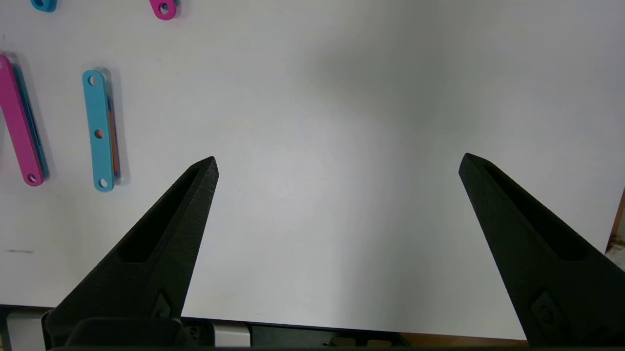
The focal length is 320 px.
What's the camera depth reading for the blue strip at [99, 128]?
roughly 30.6 cm
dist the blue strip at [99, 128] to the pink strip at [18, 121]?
roughly 8.3 cm
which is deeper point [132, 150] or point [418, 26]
point [132, 150]
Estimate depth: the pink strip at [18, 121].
roughly 30.9 cm
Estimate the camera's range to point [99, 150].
roughly 31.2 cm
